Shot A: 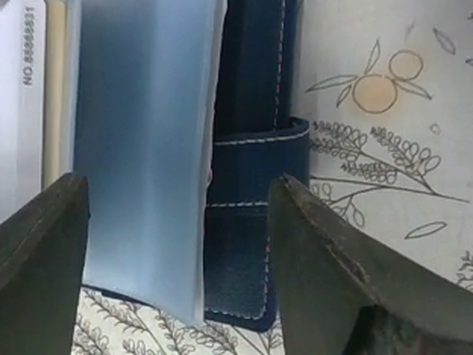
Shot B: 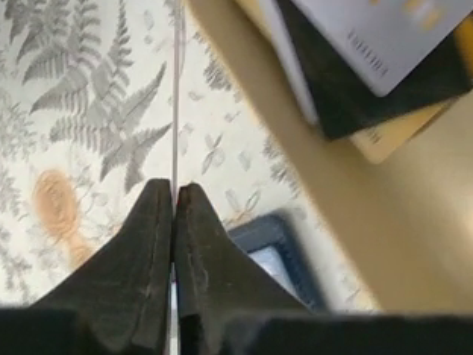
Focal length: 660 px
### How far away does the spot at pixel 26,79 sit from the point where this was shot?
36.6 cm

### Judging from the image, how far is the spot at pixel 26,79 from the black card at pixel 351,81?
21.9 cm

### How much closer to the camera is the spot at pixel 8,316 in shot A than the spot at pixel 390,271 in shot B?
13.4 cm

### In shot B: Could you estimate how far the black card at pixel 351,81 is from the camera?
21.5 cm

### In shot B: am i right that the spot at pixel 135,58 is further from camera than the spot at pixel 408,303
yes

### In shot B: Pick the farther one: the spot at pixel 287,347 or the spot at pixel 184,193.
the spot at pixel 184,193

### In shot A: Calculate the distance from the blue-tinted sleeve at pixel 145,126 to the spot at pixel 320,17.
5.8 cm

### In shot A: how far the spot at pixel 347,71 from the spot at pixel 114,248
8.5 cm

